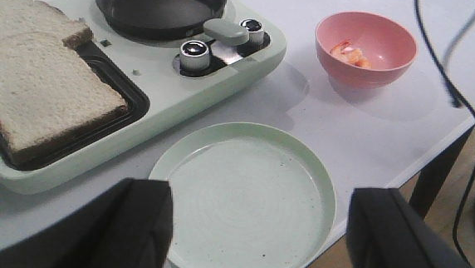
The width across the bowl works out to 13.3 cm.
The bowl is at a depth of 58.1 cm.
